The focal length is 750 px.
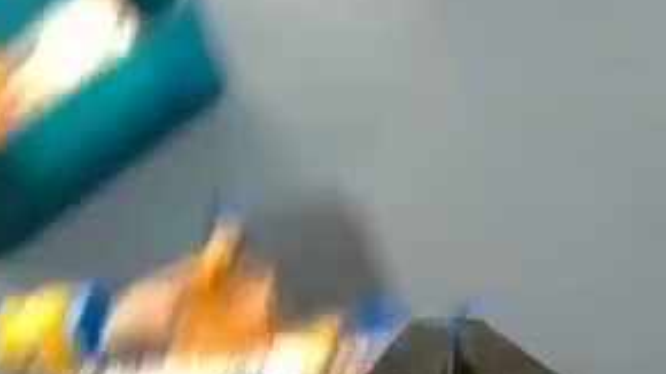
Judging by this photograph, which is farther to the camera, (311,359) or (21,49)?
(21,49)

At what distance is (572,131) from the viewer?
32.7cm

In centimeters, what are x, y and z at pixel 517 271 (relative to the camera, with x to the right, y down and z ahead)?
(7.6, 3.5, 29.9)

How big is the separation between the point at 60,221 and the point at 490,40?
238mm

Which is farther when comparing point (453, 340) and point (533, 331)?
point (533, 331)

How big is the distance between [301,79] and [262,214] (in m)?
0.081

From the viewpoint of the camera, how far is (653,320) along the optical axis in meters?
0.271

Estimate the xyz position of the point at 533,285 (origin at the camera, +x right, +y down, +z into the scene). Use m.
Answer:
(0.081, 0.040, 0.294)

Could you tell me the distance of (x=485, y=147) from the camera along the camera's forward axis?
1.104 ft

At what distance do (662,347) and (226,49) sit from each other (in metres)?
0.277

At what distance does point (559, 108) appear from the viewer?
33.5 cm

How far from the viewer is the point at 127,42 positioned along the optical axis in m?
0.364

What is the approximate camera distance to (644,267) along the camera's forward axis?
283mm

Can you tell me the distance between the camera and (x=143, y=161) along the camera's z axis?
397mm

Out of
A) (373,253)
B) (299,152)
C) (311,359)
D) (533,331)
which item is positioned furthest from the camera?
(299,152)

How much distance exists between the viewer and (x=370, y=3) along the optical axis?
0.410 m

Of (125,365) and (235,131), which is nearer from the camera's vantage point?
(125,365)

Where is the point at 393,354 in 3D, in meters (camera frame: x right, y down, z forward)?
(0.008, 0.021, 0.091)

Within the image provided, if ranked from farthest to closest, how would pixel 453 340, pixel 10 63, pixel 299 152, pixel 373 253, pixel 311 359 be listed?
pixel 10 63 → pixel 299 152 → pixel 373 253 → pixel 311 359 → pixel 453 340

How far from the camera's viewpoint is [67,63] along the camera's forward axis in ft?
1.301

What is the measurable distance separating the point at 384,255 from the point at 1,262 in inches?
8.04

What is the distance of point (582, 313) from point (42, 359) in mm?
193

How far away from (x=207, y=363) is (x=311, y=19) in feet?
0.789
